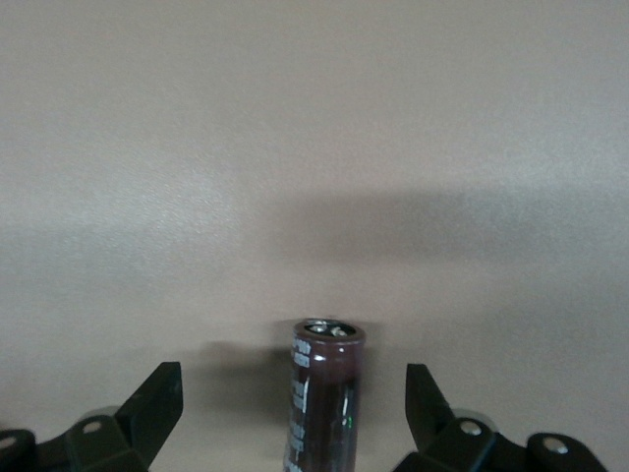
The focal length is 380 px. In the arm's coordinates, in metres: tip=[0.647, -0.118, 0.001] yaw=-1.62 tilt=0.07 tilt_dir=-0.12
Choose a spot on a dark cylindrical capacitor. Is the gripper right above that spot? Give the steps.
Dark cylindrical capacitor: pixel (326, 351)
Spot straight below the gripper: (293, 384)
Gap right in the picture ≈ 0.014 m
Gap up in the picture ≈ 0.021 m
Picture right, in the arm's axes = (cos(yaw), sin(yaw)) = (cos(-1.62), sin(-1.62)) = (-0.049, -0.999)
Picture up, in the arm's axes = (-sin(yaw), cos(yaw)) = (0.999, -0.049)
Move = gap right · picture right + gap up · picture up = 0.014 · (-0.049, -0.999) + 0.021 · (0.999, -0.049) = (0.020, -0.015) m
New position = tip + move = (0.647, -0.118) + (0.020, -0.015) = (0.667, -0.133) m
Length of the move = √(0.020² + (-0.015)²) = 0.025 m
Lined up (within 0.02 m)? 0.025 ≥ 0.02, so no
